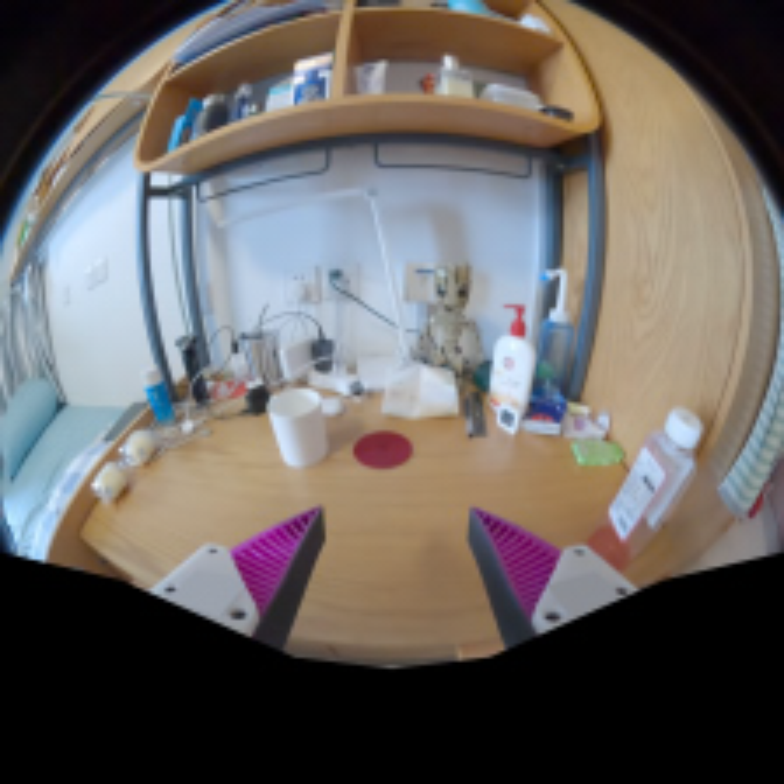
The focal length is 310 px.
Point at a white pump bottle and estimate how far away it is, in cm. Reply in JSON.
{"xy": [516, 365], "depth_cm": 46.0}
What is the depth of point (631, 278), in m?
0.337
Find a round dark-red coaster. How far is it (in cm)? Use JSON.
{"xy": [383, 449], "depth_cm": 44.8}
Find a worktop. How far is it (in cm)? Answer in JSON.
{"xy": [393, 491], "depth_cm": 37.5}
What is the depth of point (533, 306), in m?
0.647
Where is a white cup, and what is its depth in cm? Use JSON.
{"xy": [302, 428], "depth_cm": 38.3}
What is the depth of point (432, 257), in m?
0.607
